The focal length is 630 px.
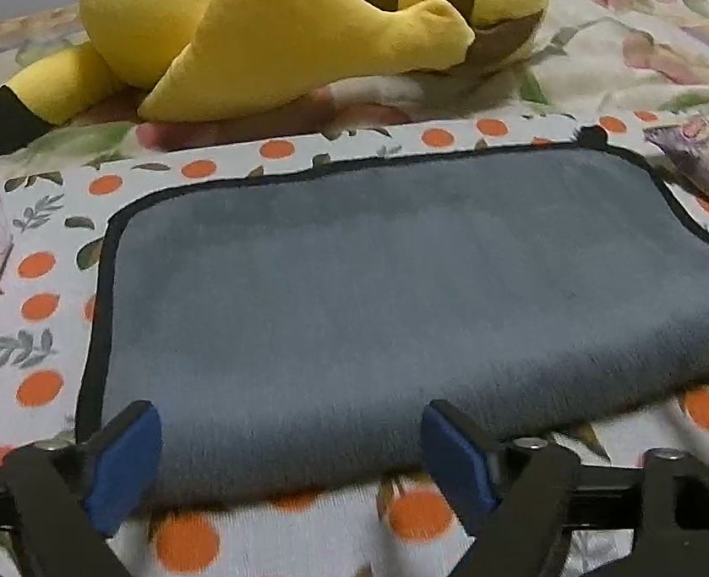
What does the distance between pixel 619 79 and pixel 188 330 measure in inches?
18.38

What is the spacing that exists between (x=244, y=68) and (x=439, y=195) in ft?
0.489

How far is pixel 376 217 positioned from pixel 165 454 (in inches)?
6.33

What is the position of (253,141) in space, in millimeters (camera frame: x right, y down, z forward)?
(-67, -98, 408)

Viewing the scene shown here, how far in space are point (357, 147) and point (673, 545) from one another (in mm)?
331

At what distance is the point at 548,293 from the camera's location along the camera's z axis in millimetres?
250

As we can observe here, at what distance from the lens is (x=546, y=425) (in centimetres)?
21.5

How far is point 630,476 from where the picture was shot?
0.308 ft

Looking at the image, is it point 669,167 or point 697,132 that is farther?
point 669,167

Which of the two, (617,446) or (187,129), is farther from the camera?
(187,129)

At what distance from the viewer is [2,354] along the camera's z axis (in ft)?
0.791

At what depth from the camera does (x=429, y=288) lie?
0.255 m

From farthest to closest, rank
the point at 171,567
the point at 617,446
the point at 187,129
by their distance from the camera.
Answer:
the point at 187,129 → the point at 617,446 → the point at 171,567

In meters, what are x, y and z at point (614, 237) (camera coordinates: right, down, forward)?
(0.126, -0.024, 0.286)

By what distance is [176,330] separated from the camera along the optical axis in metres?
0.232

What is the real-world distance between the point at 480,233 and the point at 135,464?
8.27 inches

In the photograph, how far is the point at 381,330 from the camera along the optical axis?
232 millimetres

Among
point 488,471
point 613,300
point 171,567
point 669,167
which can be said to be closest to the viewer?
point 488,471

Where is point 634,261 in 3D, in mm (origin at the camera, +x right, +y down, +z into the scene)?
(128, -11, 268)

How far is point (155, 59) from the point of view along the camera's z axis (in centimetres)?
40.9

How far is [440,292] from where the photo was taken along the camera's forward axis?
0.253 m

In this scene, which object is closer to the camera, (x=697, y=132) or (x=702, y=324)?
(x=702, y=324)

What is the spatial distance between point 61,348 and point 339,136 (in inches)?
8.56
